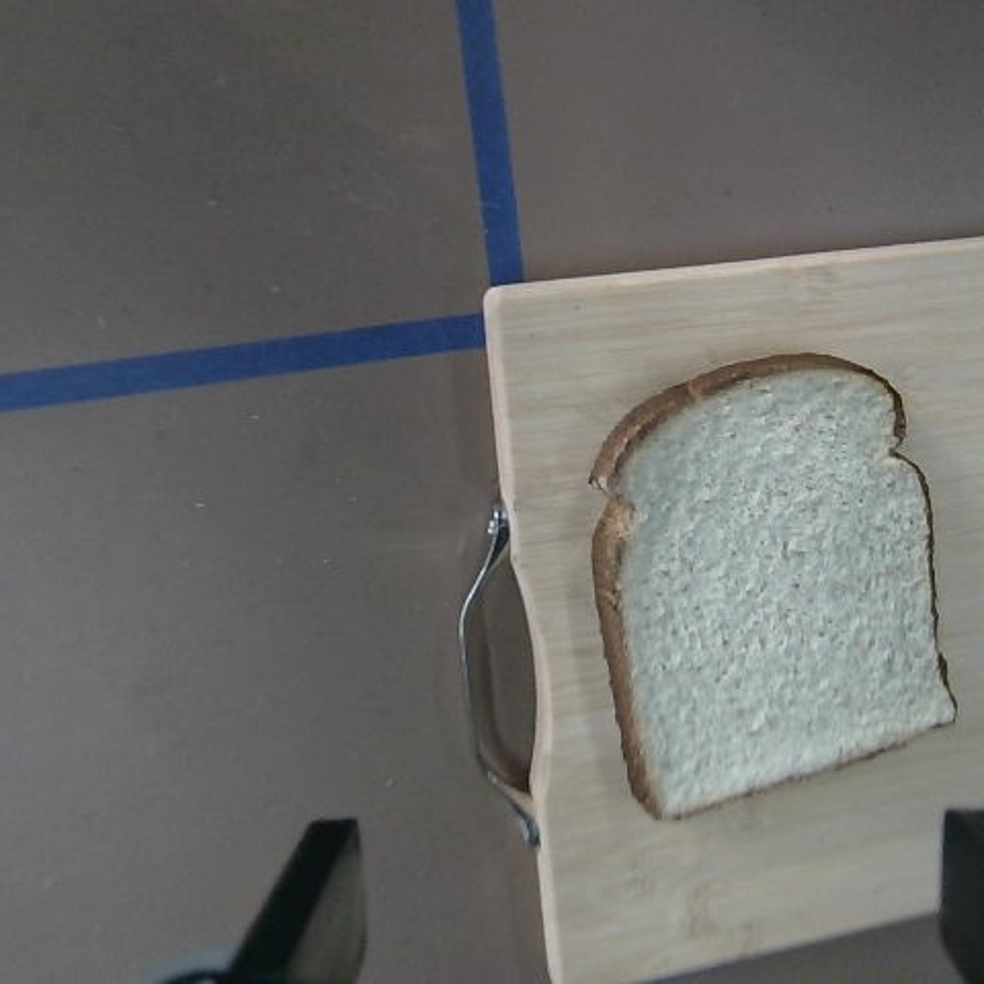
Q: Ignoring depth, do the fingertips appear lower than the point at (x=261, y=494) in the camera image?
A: Yes
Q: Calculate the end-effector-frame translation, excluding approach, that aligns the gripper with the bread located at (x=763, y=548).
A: 1.8 in right, then 1.0 in up
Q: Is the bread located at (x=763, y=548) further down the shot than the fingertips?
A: No
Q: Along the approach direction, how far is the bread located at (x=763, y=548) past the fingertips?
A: Around 5.1 in
